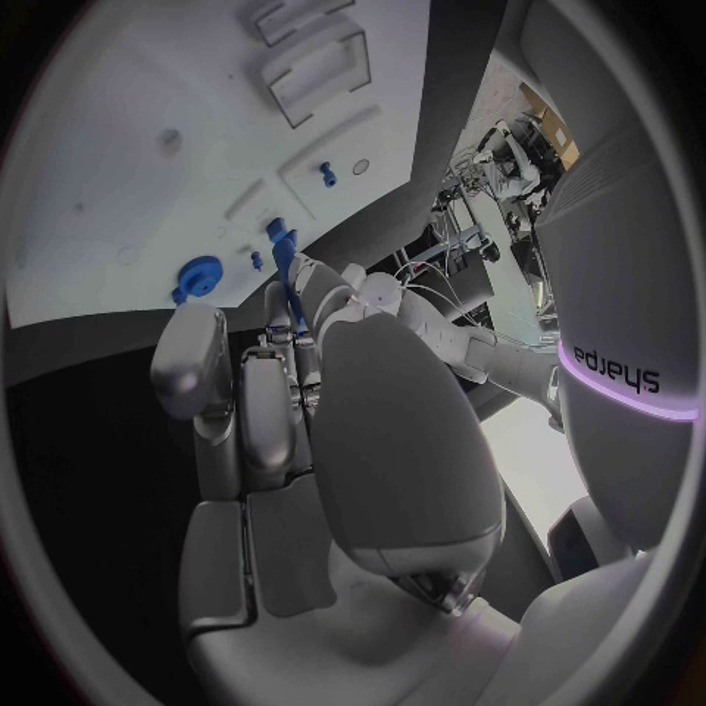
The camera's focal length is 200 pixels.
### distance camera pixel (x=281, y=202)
It's roughly 0.192 m from the lens.

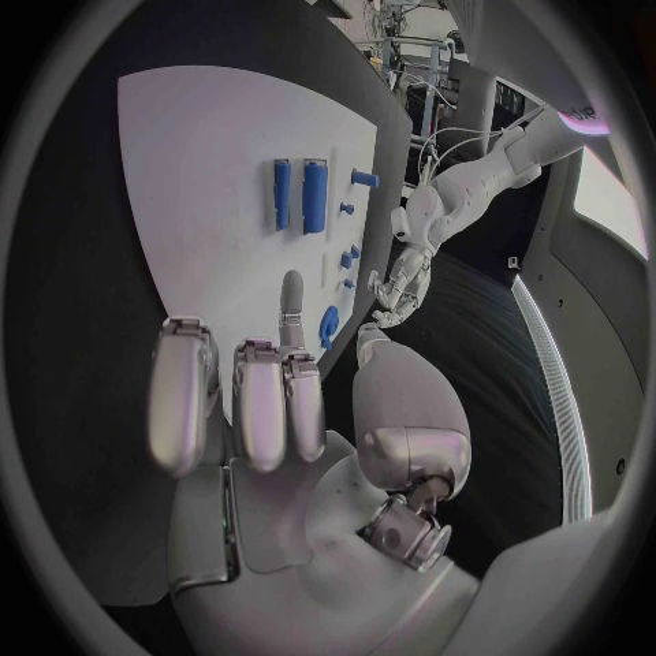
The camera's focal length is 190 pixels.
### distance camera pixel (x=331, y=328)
It's roughly 0.367 m from the lens.

